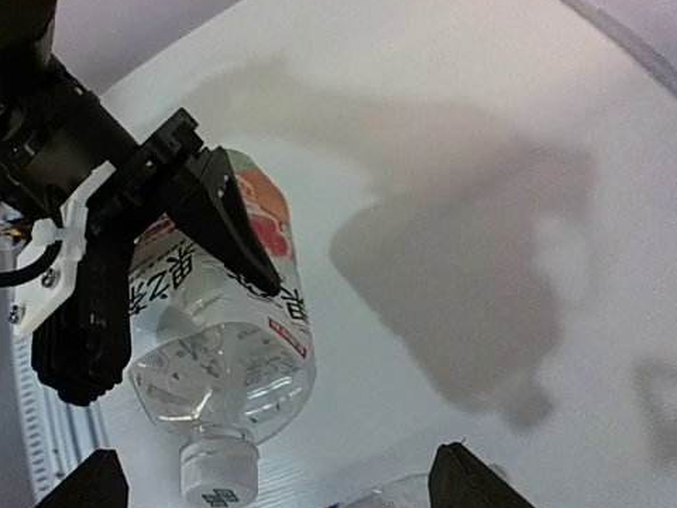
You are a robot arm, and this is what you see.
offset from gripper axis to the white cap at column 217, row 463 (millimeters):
left 21 / down 63
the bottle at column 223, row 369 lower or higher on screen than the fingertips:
higher
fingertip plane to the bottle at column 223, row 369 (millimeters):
90
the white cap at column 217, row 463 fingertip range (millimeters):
85
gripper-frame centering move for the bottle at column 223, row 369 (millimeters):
left 21 / down 47
